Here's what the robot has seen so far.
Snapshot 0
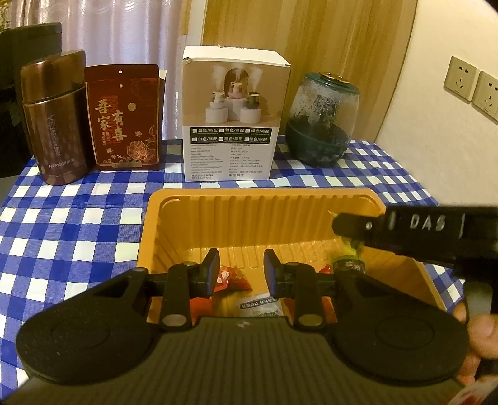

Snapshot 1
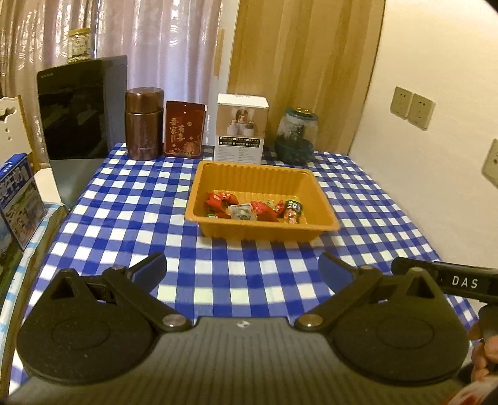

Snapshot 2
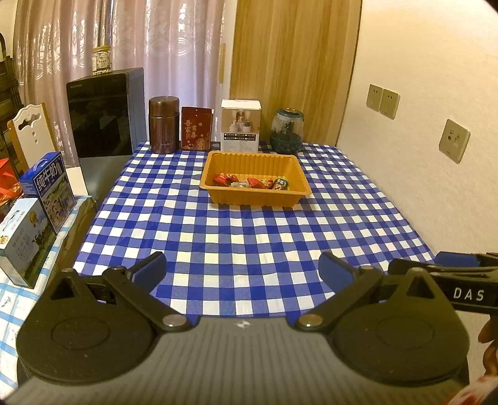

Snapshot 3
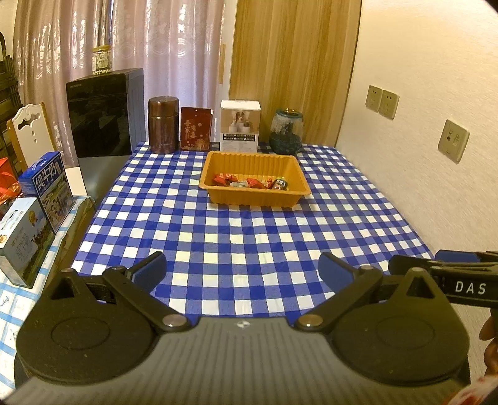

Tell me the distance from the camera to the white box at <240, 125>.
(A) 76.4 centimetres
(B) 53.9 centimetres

A

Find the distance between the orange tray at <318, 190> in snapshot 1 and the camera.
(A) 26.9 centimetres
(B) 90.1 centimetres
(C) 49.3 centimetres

C

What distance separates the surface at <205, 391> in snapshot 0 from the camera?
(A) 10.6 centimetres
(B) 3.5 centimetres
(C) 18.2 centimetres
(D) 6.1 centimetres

B

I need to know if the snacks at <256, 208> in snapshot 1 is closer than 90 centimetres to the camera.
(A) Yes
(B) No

A

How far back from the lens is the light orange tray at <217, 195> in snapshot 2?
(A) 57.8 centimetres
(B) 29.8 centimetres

A

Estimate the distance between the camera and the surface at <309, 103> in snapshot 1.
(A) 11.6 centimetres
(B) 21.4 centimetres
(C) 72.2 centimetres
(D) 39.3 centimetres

C

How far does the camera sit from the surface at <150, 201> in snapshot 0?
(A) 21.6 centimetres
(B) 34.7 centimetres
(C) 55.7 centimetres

A

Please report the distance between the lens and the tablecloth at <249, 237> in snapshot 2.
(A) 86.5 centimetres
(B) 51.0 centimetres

B

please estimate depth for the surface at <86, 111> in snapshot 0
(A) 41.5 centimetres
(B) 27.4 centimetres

B

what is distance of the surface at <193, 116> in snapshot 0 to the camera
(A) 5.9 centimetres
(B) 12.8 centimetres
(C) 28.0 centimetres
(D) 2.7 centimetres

C

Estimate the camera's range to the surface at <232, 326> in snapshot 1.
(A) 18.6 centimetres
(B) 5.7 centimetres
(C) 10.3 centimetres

B

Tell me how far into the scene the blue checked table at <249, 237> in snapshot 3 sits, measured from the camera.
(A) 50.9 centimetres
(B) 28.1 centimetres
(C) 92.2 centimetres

A

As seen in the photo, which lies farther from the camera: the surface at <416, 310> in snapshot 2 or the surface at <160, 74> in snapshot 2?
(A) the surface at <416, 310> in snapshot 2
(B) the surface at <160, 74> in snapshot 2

B

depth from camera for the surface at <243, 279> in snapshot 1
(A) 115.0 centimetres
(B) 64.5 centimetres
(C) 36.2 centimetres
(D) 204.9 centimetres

C

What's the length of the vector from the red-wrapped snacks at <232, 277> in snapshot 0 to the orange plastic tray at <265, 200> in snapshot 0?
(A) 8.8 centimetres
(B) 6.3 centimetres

A

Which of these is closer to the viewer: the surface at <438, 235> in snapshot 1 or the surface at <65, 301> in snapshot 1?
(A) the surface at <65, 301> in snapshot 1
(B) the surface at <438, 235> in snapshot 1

A

